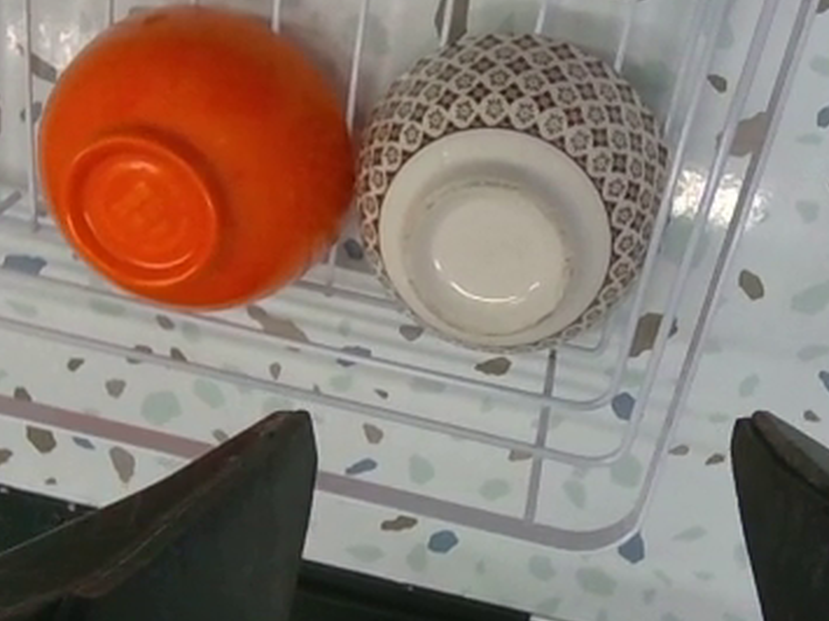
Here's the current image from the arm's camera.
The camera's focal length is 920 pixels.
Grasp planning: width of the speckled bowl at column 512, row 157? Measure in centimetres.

approximately 10.0cm

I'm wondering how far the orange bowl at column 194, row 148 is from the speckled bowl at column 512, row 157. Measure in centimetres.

approximately 10.1cm

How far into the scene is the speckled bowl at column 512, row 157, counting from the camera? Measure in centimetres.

approximately 27.6cm

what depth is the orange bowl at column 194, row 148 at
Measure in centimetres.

approximately 28.8cm

